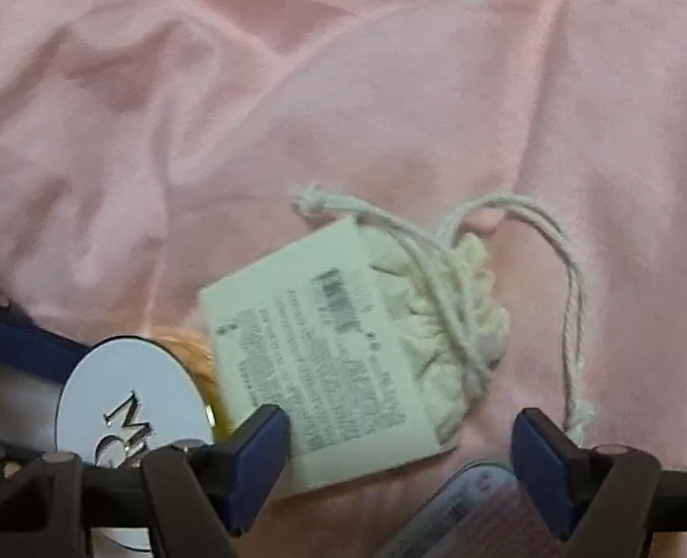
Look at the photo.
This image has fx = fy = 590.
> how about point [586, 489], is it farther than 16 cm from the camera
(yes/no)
no
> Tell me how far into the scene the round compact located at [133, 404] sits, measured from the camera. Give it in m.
0.183 m
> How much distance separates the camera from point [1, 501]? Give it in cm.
7.3 cm
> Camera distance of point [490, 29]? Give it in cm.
17.3 cm
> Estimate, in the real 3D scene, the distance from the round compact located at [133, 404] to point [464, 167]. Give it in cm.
12.7 cm
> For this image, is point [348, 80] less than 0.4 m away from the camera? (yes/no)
yes
